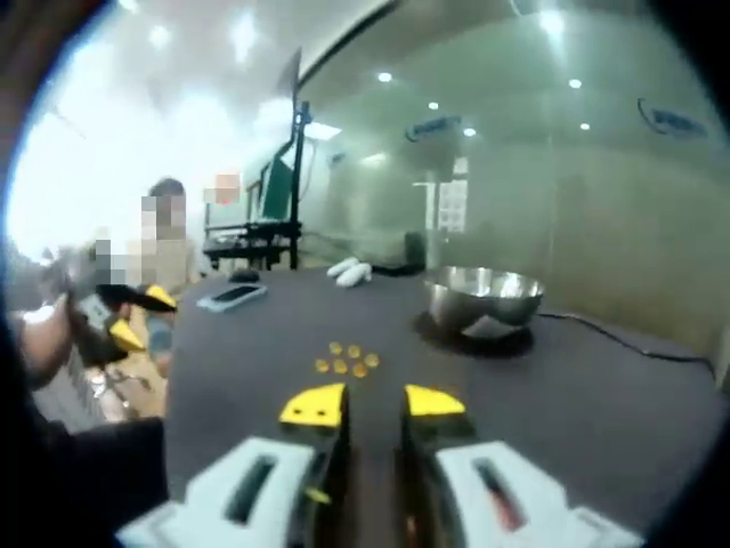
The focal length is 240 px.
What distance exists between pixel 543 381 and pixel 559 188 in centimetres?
48.4

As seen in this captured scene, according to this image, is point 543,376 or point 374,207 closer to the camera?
point 543,376

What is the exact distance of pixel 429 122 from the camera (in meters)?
0.713

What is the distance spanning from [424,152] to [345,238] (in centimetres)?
62.3

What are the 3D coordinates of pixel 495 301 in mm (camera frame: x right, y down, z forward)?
(140, 29, 250)

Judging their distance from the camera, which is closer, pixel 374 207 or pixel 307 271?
pixel 307 271

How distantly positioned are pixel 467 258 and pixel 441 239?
0.115 meters

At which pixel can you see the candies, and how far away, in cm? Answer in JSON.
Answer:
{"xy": [345, 360], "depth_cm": 27.7}

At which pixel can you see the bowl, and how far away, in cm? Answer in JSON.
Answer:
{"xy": [486, 299], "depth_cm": 25.3}

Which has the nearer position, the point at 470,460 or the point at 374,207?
the point at 470,460

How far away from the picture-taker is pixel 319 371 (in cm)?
24.7

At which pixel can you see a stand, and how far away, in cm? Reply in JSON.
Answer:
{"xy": [274, 228], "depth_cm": 89.3}

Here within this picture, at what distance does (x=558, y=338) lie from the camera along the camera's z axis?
0.321 metres

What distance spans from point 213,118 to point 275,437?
11.034ft

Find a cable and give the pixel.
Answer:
[616, 337]

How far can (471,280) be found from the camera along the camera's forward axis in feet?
1.351

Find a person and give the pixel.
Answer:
(167, 246)

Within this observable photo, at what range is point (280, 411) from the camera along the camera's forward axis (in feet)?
0.575

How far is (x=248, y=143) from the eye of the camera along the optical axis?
2.271m

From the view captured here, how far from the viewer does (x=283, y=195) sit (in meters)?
0.901

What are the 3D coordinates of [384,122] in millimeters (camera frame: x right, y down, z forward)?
(47, -661, 882)

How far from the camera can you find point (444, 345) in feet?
1.062
